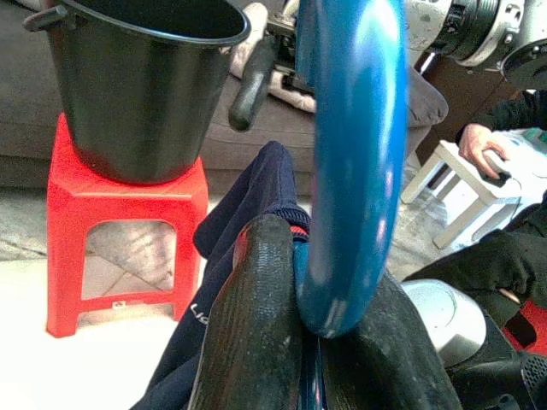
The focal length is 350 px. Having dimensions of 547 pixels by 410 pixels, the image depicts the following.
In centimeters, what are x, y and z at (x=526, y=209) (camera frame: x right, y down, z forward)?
(68.0, 1.2, 92.6)

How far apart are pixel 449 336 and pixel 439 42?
0.247 meters

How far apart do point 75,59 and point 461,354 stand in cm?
54.9

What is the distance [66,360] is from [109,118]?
1.785ft

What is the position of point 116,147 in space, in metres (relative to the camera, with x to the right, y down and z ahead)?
(-0.254, -0.093, 0.551)

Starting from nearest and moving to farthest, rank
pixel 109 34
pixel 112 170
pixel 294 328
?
pixel 294 328 → pixel 109 34 → pixel 112 170

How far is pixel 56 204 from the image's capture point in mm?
556

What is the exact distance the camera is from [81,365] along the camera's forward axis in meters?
0.734

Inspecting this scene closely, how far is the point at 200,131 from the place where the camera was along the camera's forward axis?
2.023 feet

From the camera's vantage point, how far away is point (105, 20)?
393 mm

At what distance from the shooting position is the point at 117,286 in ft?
2.863

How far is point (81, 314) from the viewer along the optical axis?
0.796 m

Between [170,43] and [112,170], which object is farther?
[112,170]

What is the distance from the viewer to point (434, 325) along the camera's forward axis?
0.304 m

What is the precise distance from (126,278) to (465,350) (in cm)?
81.7

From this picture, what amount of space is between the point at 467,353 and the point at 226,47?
469mm

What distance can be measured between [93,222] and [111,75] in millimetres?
261

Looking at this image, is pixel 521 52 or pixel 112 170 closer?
pixel 521 52

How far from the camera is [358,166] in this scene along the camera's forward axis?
0.157ft

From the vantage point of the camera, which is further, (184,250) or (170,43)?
(184,250)

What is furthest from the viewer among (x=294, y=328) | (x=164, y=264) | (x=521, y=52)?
(x=164, y=264)

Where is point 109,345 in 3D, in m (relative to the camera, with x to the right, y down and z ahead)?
(-0.376, 0.318, 0.780)

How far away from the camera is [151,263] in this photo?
3.110ft
